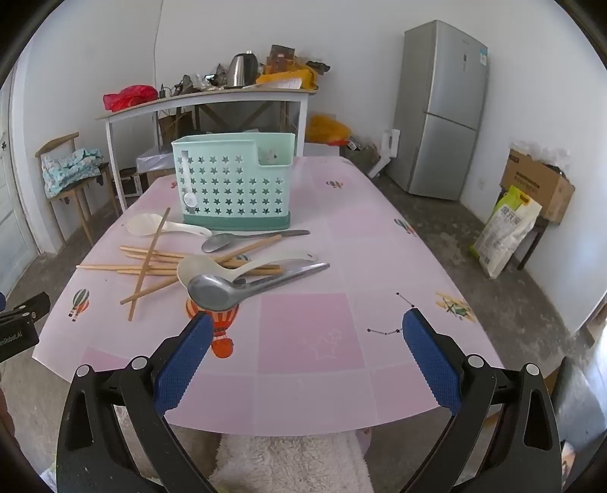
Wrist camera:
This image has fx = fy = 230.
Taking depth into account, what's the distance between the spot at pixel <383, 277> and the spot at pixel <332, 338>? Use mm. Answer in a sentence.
The segment joining the spot at pixel <383, 277> and the spot at pixel <332, 338> has a length of 116 millimeters.
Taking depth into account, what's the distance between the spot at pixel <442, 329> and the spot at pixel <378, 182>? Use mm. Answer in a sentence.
The segment joining the spot at pixel <442, 329> and the spot at pixel <378, 182> has a length of 1977 millimeters.
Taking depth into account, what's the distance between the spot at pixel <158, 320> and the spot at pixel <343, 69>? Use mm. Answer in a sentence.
The segment joining the spot at pixel <158, 320> and the spot at pixel <343, 69> has a length of 2288 millimeters.
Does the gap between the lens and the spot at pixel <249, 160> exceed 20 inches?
no
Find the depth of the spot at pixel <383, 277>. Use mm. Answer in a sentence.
The spot at pixel <383, 277> is at a depth of 288 millimeters.
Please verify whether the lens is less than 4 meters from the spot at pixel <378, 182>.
yes
